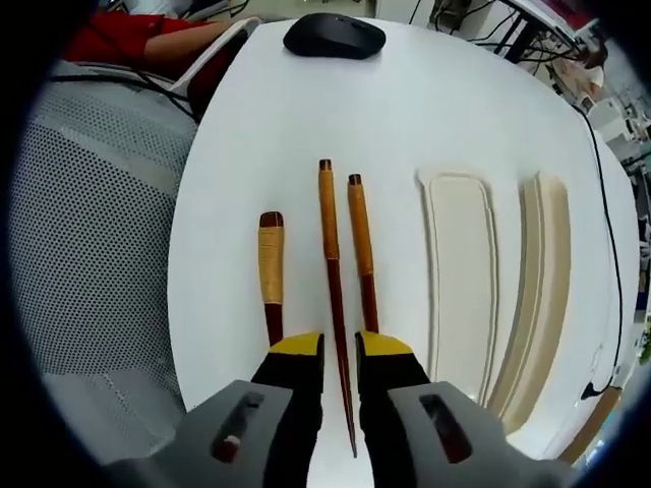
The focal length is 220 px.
- From the camera's point of view, is the point at (229,123) more than 0.07 m away? Write 1 for yes and 0 for no.
- 1
- Need the closer of the point at (467,98) and the point at (420,356) to the camera.
- the point at (420,356)
- distance from camera to the point at (349,198)? In metres, please.
- 0.128 m
